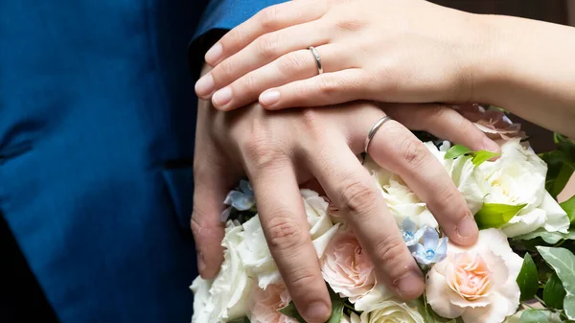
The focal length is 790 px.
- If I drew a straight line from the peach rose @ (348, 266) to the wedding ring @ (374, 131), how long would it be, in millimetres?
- Estimated: 72 millimeters.
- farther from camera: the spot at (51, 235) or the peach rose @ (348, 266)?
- The spot at (51, 235) is deeper.
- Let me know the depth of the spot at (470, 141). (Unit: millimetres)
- The camera is 423 millimeters from the spot at (470, 141).
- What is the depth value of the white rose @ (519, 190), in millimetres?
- 406 millimeters or so.
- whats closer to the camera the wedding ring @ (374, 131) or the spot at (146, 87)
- That would be the wedding ring @ (374, 131).
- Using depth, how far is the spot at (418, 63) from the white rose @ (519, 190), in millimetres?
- I get 87 millimeters.
